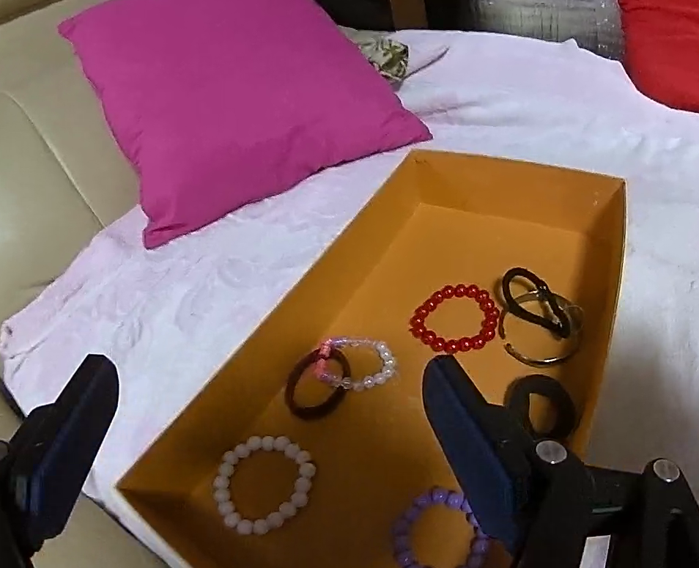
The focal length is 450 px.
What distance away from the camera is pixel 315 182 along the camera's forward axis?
523 millimetres

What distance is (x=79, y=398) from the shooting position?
8.4 centimetres

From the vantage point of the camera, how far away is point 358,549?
0.212 meters

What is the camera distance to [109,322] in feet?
1.270

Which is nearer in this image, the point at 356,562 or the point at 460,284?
the point at 356,562

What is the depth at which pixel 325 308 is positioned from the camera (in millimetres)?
328

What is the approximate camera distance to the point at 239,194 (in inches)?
19.11

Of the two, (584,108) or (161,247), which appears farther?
(584,108)

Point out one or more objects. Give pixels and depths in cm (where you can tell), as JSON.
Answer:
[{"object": "pale pink bead bracelet", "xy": [265, 484]}, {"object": "orange box", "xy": [509, 184], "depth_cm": 37.2}, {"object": "magenta cushion", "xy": [231, 89], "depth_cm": 47.2}, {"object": "red bead bracelet", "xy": [453, 317]}, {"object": "dark hair tie", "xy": [316, 382]}, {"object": "purple bead bracelet", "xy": [439, 537]}]

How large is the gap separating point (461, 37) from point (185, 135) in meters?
0.529

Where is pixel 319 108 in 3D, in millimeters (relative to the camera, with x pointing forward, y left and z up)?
(511, 31, 210)

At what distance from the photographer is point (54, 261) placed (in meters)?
0.446

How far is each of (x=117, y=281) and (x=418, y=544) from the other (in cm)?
38.8

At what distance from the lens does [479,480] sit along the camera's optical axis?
0.086 meters

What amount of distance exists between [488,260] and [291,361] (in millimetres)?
178

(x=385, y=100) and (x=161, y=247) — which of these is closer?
(x=161, y=247)

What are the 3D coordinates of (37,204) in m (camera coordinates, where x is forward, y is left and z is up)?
(0.434, 0.366, 0.090)
